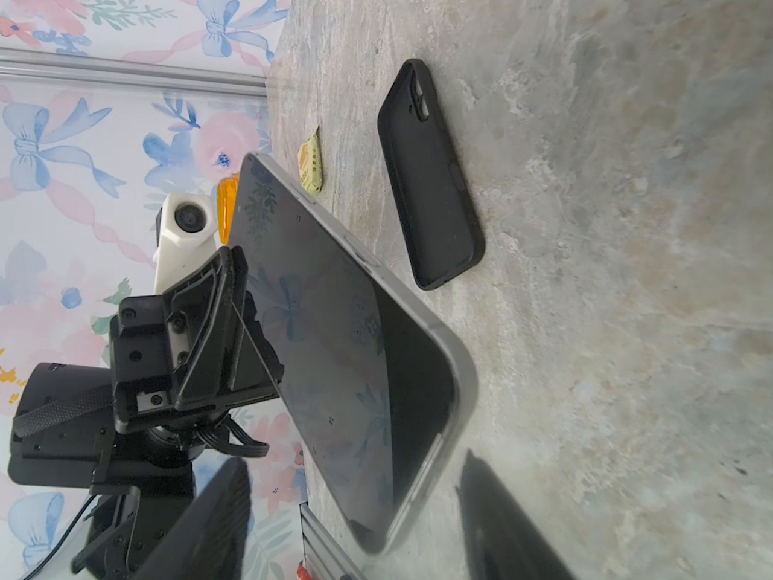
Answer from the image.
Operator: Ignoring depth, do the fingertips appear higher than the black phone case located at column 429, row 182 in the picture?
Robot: No.
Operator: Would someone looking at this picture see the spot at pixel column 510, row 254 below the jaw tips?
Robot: No.
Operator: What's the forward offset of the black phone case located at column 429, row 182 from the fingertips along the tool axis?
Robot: Close to 8.9 inches.
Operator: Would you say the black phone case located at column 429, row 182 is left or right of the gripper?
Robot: The answer is right.
